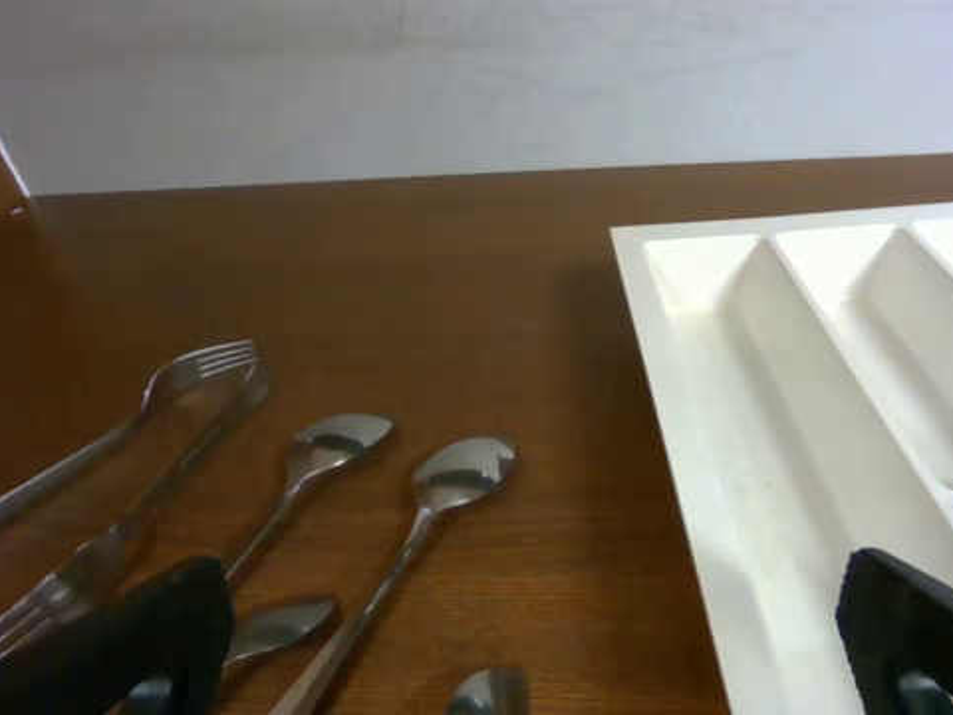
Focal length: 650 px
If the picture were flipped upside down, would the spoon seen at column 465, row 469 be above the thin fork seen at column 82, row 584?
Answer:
No
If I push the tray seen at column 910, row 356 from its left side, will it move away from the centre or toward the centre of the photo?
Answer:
Away from the centre
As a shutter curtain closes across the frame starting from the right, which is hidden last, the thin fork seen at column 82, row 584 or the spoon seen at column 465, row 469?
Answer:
The thin fork
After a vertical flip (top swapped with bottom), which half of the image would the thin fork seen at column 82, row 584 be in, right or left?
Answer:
Left
